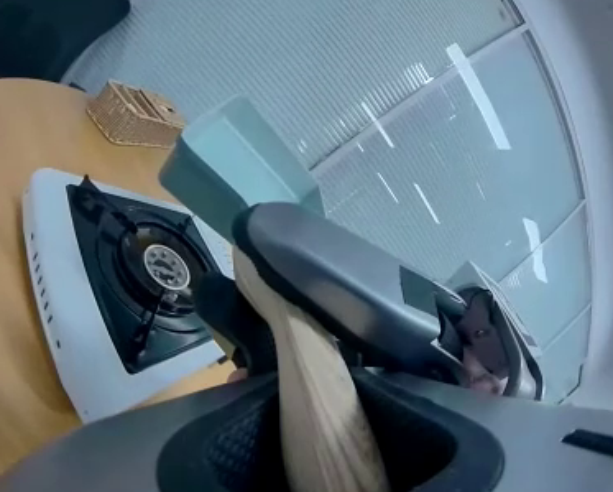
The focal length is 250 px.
For the log: distance between the surface at [135, 334] and the surface at [106, 204] (cm)? Round it.
15

Less than 4 cm from the camera: is that where the surface at [306, 290] is?
No.

Which sits in front relative to the camera, the surface at [530, 209] or the surface at [106, 204]?
surface at [106, 204]

Ranking the surface at [347, 48] and the surface at [94, 194] by distance from the camera, which comes out farther?
surface at [347, 48]

Give me the depth of the surface at [293, 132]. Measure in cm. Round it.
83

Please report the distance between the lens and the surface at [135, 334]. Measure in cm. Round it.
19

What's the length of the vector from the surface at [293, 132] to the surface at [530, 209] (cm)? Round it.
122

